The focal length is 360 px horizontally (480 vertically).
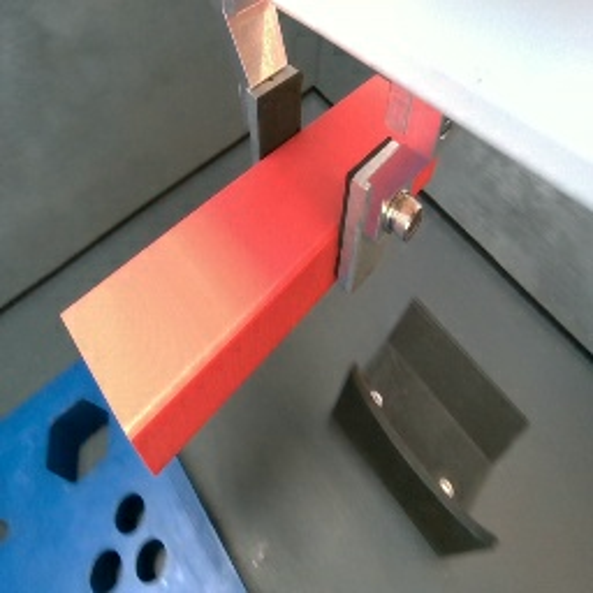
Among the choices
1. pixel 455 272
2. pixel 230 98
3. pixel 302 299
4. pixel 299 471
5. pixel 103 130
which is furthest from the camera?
pixel 230 98

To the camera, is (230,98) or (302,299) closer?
(302,299)

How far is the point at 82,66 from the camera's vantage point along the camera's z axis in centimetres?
33.4

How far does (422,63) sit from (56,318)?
361 millimetres

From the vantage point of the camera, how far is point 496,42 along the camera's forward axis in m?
0.064

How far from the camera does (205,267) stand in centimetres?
12.0

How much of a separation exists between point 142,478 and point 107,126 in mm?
257

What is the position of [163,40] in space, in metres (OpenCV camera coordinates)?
(-0.130, -0.199, 0.369)

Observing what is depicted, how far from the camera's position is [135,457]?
244mm

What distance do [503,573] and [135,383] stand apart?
31.2 centimetres

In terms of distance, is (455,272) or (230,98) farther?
(230,98)

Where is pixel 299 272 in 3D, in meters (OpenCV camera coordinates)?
(0.003, -0.007, 0.121)

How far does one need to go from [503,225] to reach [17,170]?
478 millimetres

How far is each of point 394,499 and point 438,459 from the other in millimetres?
46

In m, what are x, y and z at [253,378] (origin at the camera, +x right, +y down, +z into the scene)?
(-0.032, 0.054, 0.327)

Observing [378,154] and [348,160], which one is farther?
[348,160]

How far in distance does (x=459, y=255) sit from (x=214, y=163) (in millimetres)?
291

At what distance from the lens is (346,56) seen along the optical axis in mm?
461

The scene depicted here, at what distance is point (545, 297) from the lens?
1.225 feet

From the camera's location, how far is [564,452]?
32.3cm

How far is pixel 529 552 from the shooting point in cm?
28.8

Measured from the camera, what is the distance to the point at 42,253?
33.8 cm

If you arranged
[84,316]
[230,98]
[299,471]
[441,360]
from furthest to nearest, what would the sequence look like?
[230,98] → [441,360] → [299,471] → [84,316]
